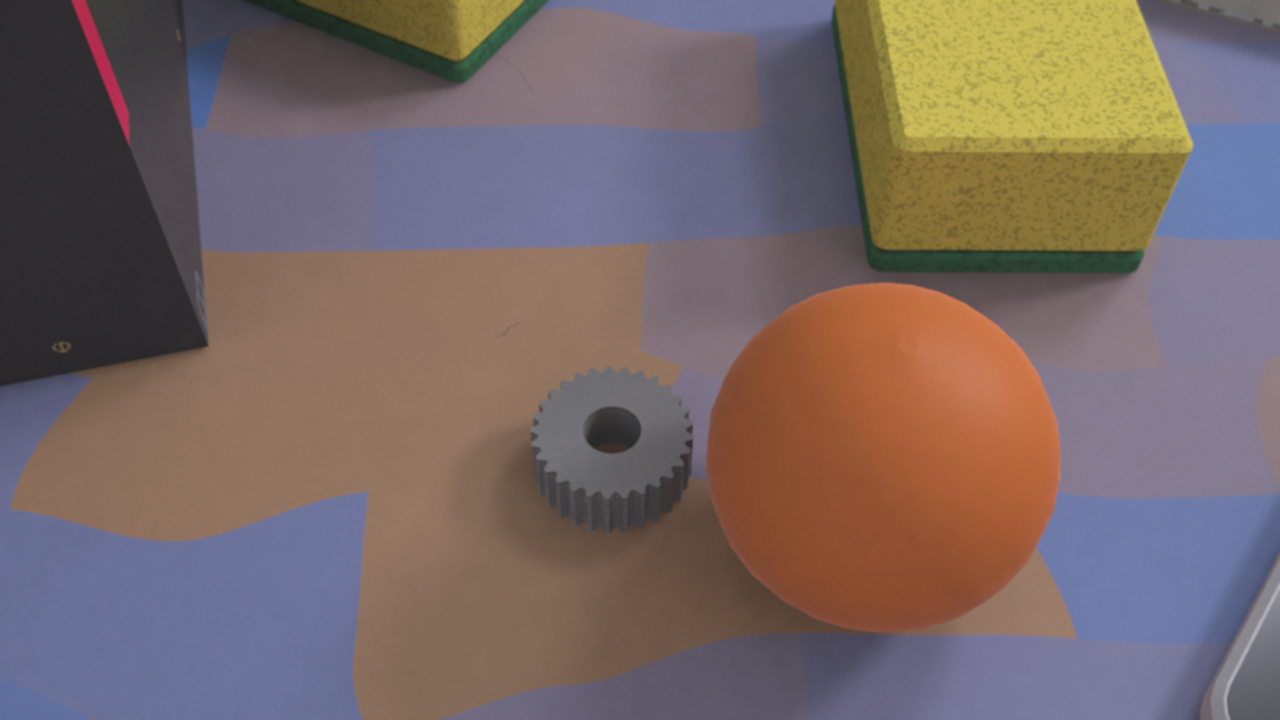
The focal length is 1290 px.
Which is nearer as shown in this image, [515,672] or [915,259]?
[515,672]

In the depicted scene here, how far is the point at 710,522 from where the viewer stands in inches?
9.33

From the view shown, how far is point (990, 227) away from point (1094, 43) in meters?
0.044

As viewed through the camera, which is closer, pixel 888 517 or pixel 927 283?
pixel 888 517

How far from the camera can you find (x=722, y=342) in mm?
264

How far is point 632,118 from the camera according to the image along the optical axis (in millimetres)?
307

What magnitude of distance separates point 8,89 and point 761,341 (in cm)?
12.6

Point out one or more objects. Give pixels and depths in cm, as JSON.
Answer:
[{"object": "ball", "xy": [883, 457], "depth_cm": 18.4}, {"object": "gear", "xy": [612, 477], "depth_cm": 22.9}]

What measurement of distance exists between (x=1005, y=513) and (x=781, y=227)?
4.39 inches

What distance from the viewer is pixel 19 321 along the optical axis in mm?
243

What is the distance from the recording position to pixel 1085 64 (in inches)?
10.34

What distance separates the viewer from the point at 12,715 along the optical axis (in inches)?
8.38

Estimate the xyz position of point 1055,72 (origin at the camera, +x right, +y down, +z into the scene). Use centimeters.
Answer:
(8.4, -5.8, 26.1)

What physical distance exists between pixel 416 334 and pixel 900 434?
0.117 meters

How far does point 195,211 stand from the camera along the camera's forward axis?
0.921ft

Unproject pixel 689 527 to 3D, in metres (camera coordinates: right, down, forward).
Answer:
(0.009, 0.031, 0.236)

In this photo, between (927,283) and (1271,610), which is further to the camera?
(927,283)

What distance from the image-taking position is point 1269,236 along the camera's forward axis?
0.284m
